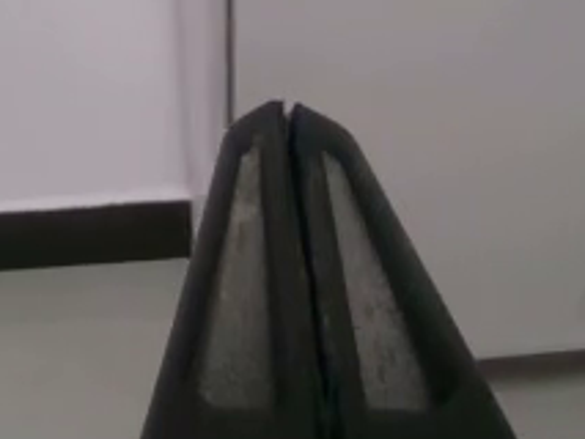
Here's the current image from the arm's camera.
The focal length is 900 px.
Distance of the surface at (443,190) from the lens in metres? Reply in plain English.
It's 0.405 metres away.

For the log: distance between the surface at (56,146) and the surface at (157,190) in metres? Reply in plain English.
approx 0.078 metres

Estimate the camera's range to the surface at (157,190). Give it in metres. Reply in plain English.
Close to 0.621 metres.

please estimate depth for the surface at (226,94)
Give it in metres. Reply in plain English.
Looks like 0.354 metres.

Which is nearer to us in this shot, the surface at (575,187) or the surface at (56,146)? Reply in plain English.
the surface at (575,187)

